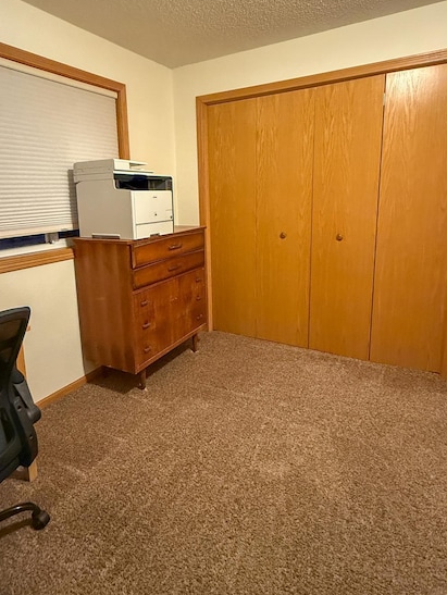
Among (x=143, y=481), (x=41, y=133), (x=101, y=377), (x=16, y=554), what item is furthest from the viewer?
(x=101, y=377)

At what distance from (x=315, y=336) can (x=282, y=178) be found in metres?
1.28

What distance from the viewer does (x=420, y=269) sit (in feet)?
8.53

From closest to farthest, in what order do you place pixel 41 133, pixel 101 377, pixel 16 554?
pixel 16 554
pixel 41 133
pixel 101 377

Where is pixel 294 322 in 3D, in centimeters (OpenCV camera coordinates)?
(56, 18, 310)

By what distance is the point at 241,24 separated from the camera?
225 cm

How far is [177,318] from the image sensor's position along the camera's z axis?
268cm

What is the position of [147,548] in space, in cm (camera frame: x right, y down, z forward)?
(-30, 92, 143)

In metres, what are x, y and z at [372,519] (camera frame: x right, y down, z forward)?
(0.58, 0.87, 1.60)

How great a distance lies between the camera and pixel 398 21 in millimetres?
2255

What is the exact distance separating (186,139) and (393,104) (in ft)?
5.25

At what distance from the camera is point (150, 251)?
229cm

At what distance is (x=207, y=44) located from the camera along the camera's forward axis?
2515 mm

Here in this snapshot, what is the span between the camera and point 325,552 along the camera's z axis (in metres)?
1.46

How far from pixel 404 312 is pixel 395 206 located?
2.46ft

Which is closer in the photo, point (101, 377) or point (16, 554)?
point (16, 554)

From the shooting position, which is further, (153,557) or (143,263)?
(143,263)

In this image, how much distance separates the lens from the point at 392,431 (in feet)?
7.01

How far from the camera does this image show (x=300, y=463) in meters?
1.89

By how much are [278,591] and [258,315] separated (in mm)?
2082

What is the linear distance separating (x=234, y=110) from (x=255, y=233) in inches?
39.8

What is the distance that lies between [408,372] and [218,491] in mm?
1722

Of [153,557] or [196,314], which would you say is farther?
[196,314]
